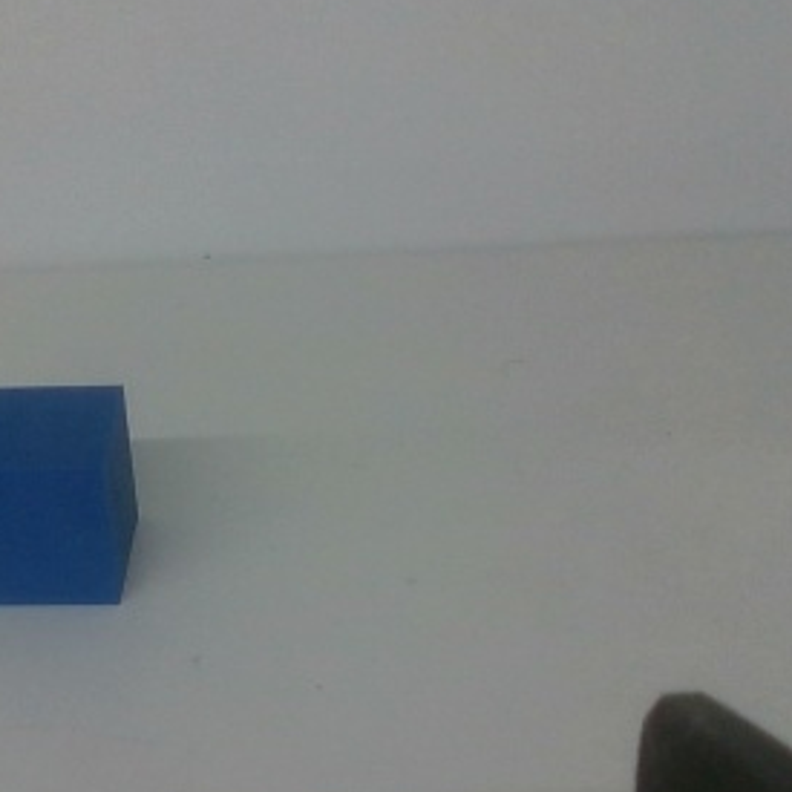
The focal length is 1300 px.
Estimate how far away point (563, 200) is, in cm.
61.3
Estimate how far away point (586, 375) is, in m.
0.506
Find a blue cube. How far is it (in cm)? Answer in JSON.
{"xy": [33, 468], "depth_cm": 36.2}
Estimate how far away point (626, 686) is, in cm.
34.7
